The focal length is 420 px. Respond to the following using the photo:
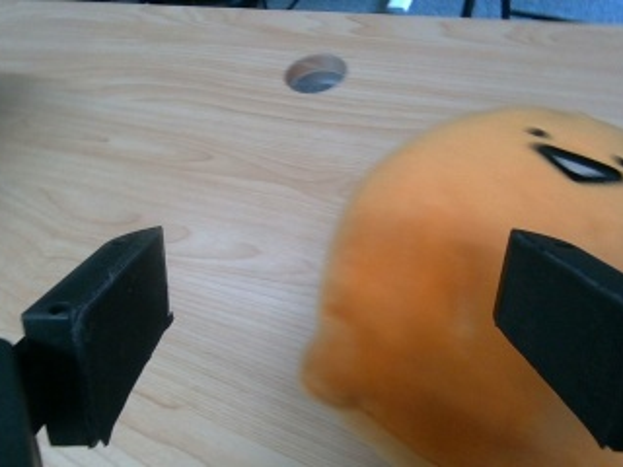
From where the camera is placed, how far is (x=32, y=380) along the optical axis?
0.063 meters

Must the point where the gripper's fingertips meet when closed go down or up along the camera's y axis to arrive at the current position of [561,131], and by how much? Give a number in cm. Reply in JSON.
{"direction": "up", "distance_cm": 4.1}

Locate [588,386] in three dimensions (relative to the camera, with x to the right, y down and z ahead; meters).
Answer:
(0.047, 0.026, 0.074)

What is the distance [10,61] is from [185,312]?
1.265ft

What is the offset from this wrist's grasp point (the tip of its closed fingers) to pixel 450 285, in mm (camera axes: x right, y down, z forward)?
(37, 8, 11)

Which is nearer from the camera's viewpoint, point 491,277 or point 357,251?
point 491,277

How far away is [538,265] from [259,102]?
0.278 m

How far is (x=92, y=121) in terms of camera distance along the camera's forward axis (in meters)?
0.347

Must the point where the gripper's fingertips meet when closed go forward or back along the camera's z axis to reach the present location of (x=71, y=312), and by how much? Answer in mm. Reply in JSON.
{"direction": "back", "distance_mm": 51}

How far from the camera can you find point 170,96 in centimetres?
34.9

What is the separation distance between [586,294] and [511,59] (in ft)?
0.945

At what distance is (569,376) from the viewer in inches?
3.08

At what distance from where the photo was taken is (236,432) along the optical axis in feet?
0.647

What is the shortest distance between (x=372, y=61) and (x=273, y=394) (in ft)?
0.846

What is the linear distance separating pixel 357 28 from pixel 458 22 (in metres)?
0.081

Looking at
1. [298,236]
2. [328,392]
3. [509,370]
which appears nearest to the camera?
[509,370]

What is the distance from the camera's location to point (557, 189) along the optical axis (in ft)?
0.429

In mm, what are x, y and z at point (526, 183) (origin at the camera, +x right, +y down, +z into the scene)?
(65, -15, 132)

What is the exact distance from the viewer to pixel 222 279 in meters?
0.244

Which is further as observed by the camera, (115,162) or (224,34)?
(224,34)

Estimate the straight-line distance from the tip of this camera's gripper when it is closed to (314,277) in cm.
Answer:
12.5

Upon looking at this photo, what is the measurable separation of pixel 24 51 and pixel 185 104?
24.3cm

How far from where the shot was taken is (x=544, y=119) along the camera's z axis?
15.2 centimetres

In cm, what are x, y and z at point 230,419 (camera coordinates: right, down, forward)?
(-3.9, 8.9, 20.1)

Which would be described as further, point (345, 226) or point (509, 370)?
point (345, 226)

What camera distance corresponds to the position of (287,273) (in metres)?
0.240

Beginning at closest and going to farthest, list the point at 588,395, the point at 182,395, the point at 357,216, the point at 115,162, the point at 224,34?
1. the point at 588,395
2. the point at 357,216
3. the point at 182,395
4. the point at 115,162
5. the point at 224,34
